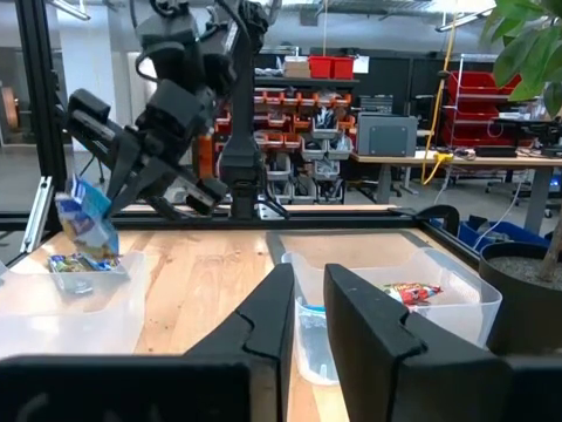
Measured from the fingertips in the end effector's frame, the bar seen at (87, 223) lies 18.4cm to the left, 7.8cm down and 23.2cm forward.
